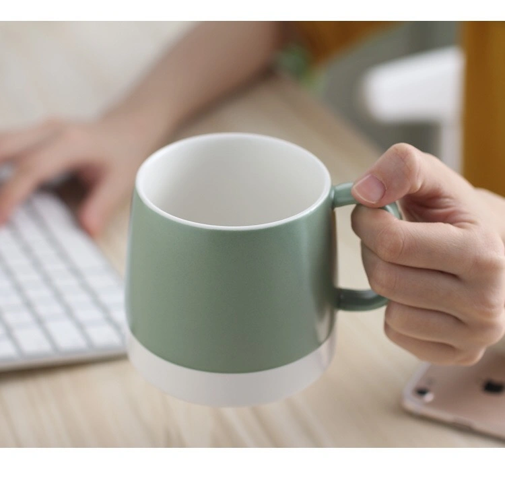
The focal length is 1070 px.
**Find the distance between the ceramic mug and the camera.**
Along the camera's viewing axis, the ceramic mug is 0.444 metres out.

